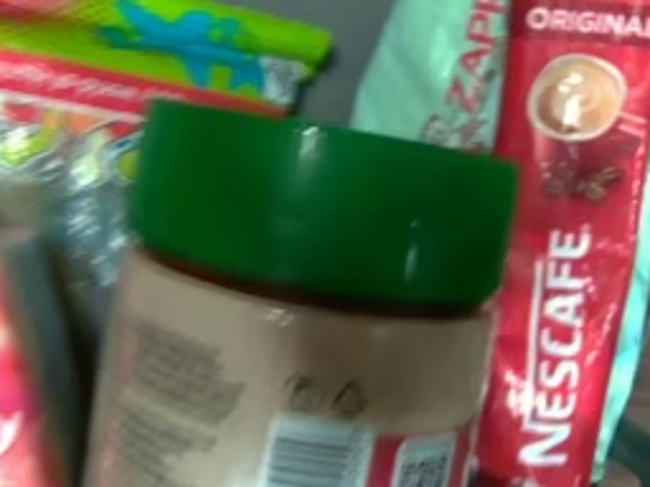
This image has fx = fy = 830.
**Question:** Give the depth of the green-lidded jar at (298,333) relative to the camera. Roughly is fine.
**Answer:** About 5 in.

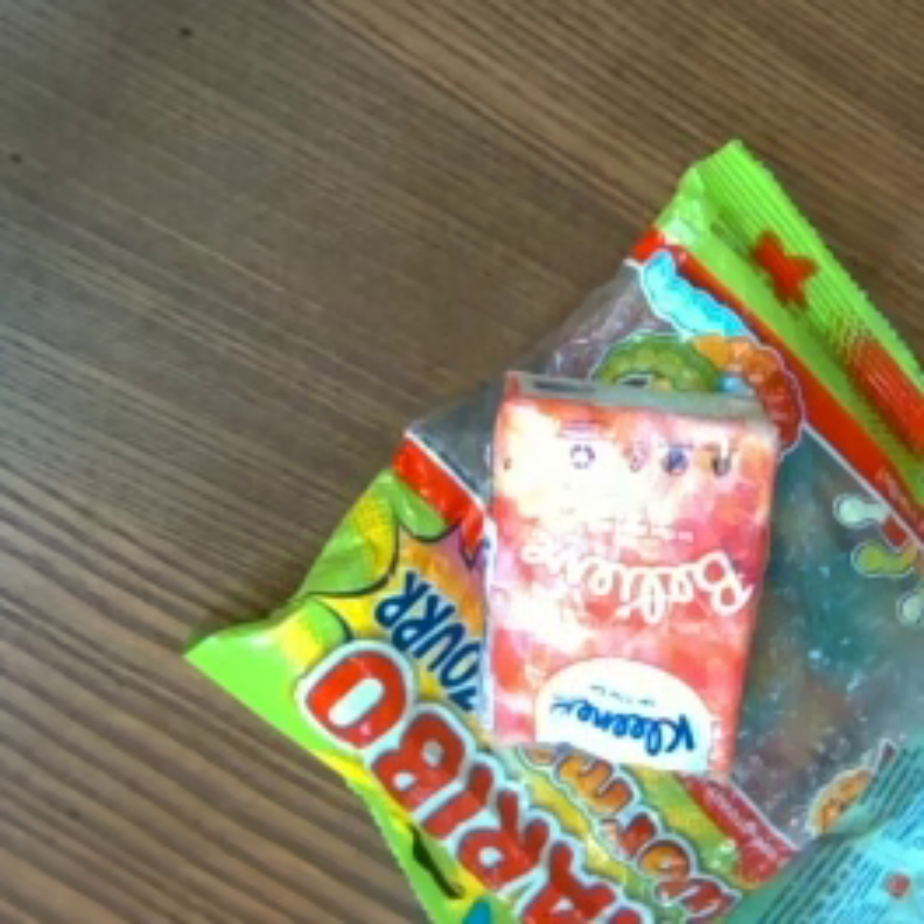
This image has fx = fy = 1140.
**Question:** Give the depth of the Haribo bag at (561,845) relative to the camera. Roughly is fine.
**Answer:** About 10 in.

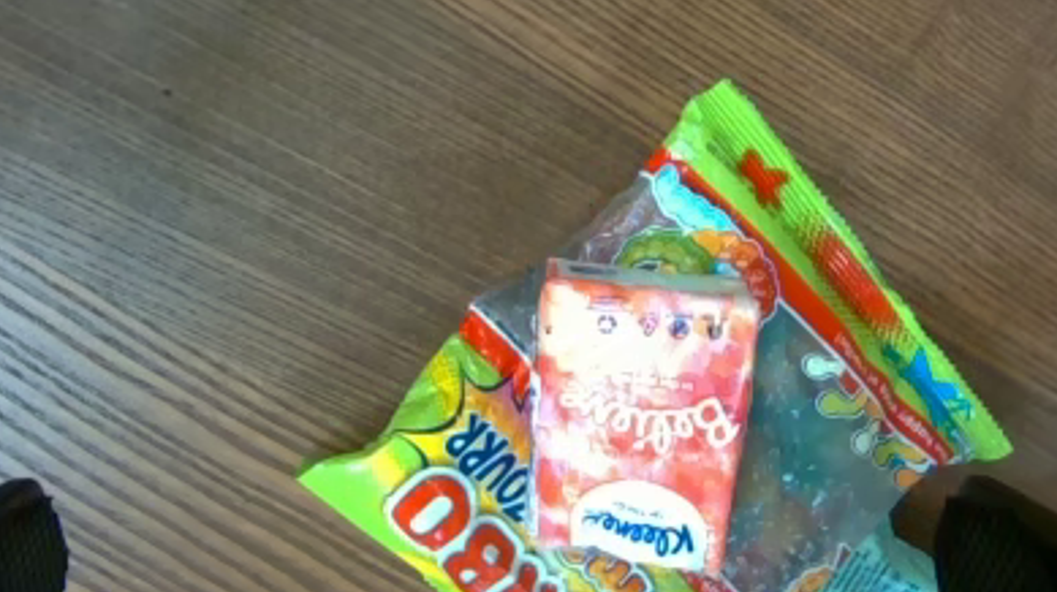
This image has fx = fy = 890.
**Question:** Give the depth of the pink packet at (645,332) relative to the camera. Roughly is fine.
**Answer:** About 8 in.

